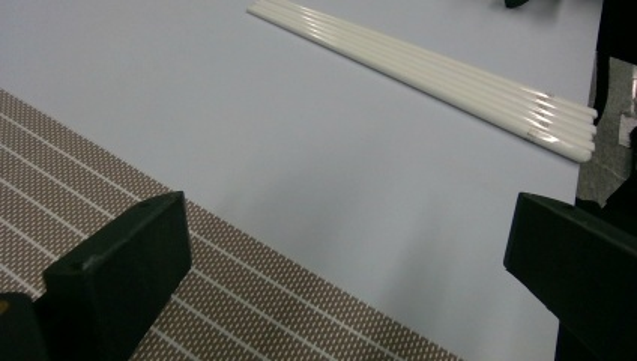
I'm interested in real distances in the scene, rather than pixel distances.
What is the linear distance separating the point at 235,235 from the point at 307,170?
0.164 ft

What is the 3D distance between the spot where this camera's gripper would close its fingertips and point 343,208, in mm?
48

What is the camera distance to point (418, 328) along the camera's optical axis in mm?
133

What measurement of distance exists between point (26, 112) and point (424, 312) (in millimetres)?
230

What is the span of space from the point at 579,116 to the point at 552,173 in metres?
0.050

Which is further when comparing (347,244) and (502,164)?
(502,164)

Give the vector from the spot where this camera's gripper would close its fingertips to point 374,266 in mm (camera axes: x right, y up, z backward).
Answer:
(16, -31, -33)

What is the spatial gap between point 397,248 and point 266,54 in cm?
15.5

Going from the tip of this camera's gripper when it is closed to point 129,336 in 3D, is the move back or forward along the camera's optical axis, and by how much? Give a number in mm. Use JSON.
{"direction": "back", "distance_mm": 51}

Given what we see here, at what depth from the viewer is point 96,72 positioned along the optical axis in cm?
20.1

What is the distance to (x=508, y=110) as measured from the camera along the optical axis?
0.659 feet

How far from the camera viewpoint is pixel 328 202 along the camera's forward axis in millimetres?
163

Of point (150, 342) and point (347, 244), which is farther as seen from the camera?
point (347, 244)

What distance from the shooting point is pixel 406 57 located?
22.5cm

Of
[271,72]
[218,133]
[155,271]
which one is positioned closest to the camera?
[155,271]

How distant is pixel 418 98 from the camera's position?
8.26 inches

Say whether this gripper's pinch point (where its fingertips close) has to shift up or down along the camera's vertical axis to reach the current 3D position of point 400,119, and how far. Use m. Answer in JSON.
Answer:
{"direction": "up", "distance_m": 0.045}

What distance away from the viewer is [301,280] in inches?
5.47

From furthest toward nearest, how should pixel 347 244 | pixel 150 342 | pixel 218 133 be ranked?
1. pixel 218 133
2. pixel 347 244
3. pixel 150 342

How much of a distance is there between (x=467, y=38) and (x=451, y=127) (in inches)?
3.95

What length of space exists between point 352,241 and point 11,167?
170 mm

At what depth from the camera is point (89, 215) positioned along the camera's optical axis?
5.83 inches

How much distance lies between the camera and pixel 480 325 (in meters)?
0.136

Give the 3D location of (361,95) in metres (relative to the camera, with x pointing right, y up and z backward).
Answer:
(0.027, 0.054, -0.207)

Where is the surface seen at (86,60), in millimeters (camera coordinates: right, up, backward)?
(-148, 76, -206)

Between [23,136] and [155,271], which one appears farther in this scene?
[23,136]

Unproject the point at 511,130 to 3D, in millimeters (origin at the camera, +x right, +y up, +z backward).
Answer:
(117, 31, -197)
